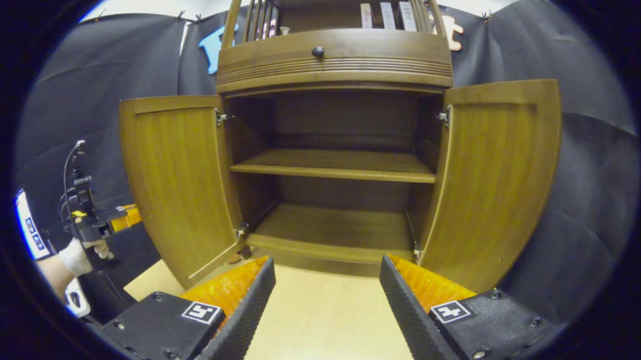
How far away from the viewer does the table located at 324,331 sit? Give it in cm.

About 39.1 cm.

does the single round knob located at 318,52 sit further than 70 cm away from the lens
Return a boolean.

False

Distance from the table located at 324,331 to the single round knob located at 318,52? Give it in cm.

About 73.6 cm apart.

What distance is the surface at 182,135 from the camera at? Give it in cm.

I'd say 39.1 cm.

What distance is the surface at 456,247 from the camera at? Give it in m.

The depth is 0.321 m.

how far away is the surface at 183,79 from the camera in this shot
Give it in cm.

Depth: 84.5 cm.

